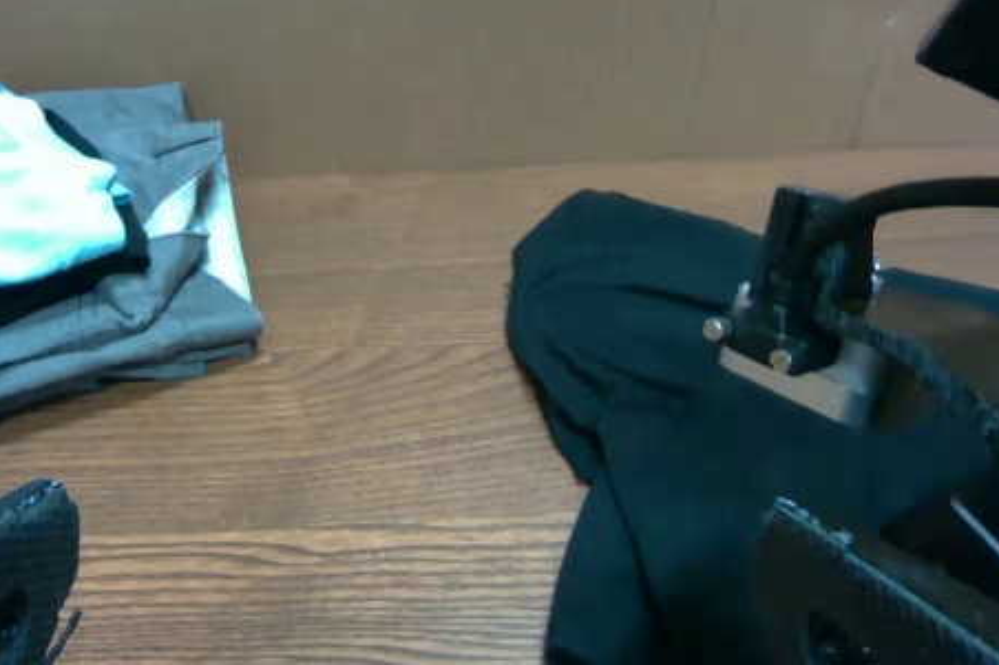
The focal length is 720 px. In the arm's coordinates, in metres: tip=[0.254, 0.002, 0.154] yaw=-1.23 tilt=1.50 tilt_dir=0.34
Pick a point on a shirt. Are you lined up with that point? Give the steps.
Shirt: at (653, 500)
Where the gripper would land if it went straight down: below the picture
Offset right in the picture ≈ 0.090 m
Offset up in the picture ≈ 0.143 m
Picture right, in the arm's axes = (cos(yaw), sin(yaw)) = (cos(-1.23), sin(-1.23)) = (0.334, -0.942)
Picture up, in the arm's axes = (-sin(yaw), cos(yaw)) = (0.942, 0.334)
Move = offset right × picture right + offset up × picture up = 0.090 × (0.334, -0.942) + 0.143 × (0.942, 0.334) = (0.165, -0.037) m
Target = tip + move = (0.254, 0.002) + (0.165, -0.037) = (0.419, -0.035) m
Length of the move = √(0.165² + (-0.037)²) = 0.169 m
Lined up (within 0.02 m)? 0.169 ≥ 0.02, so no
